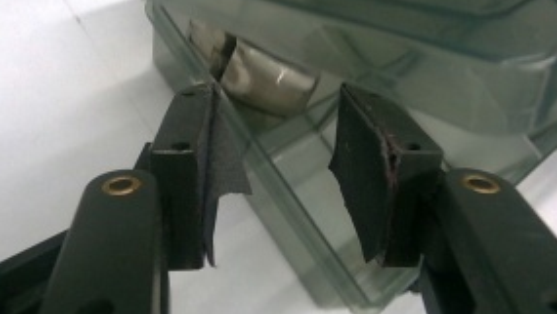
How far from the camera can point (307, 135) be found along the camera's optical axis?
18.7cm

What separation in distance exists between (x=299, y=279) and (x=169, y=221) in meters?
0.094

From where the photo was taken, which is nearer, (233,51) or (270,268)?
(233,51)

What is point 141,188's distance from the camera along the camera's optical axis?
7.5 cm

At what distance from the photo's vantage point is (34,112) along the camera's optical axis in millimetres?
157

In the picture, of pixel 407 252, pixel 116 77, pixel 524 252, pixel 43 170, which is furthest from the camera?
pixel 116 77

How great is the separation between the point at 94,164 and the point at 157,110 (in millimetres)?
33

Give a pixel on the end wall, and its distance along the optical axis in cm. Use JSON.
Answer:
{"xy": [301, 235], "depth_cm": 13.3}

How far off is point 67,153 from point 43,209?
0.074ft

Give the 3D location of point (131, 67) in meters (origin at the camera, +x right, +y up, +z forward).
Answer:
(-0.062, 0.038, 0.176)

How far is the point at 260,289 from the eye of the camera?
0.524 ft

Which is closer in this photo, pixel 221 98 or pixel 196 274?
pixel 221 98

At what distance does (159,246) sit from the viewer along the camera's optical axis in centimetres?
6.8

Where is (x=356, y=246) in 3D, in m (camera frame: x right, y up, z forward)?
(0.032, -0.037, 0.176)

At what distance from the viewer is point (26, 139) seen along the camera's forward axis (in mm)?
152

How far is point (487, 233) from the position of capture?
2.64 inches

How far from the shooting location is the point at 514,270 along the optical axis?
6.1 centimetres

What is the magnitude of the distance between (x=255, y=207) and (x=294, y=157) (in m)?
0.029
